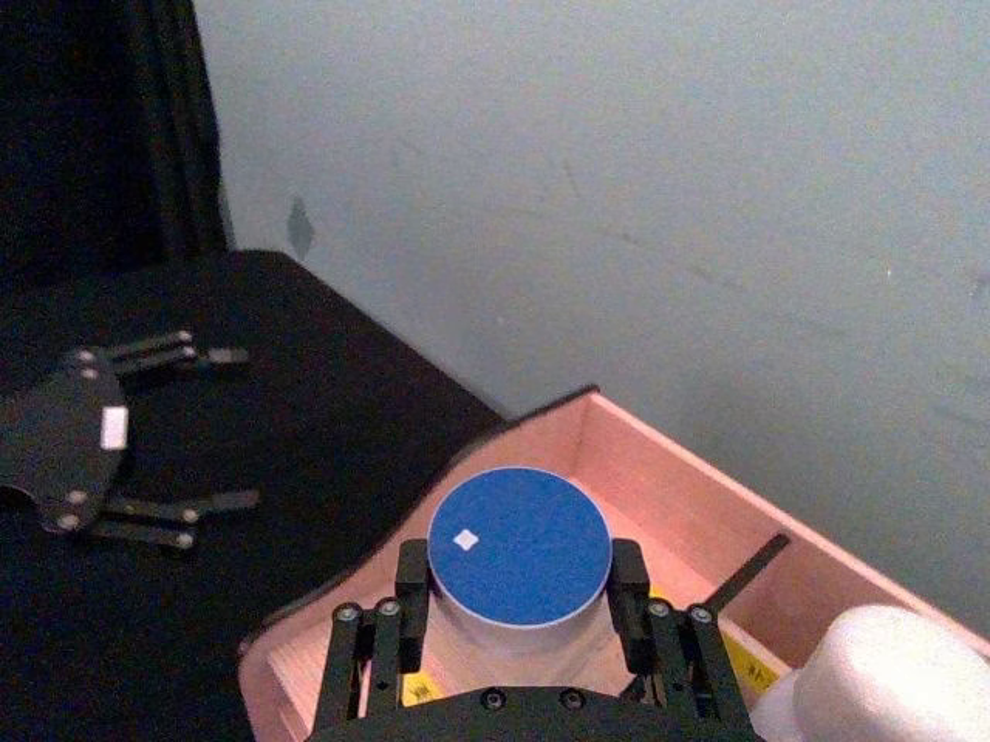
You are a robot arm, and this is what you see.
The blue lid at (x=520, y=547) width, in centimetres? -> About 4.5 cm, judging by the image.
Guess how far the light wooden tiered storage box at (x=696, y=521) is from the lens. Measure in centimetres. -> Estimated at 27.1 cm.
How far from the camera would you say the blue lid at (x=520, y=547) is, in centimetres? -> Its depth is about 15.2 cm.
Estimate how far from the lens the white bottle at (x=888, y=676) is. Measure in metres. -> 0.124 m, roughly.
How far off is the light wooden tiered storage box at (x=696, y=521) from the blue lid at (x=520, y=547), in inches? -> My estimate is 5.8 in.
